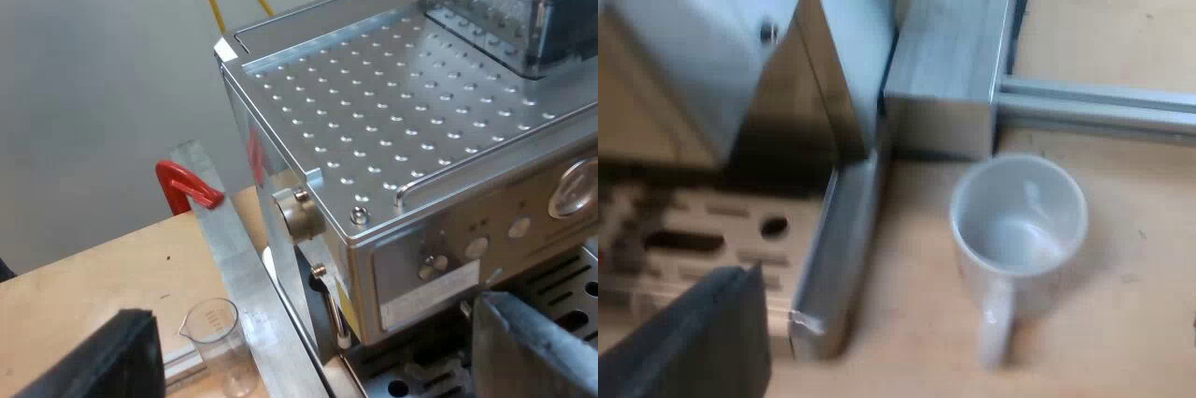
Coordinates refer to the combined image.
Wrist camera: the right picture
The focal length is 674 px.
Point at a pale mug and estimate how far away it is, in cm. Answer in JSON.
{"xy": [1020, 215], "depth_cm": 47.0}
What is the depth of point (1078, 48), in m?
0.602
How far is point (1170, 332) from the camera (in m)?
0.461
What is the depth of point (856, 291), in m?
0.484
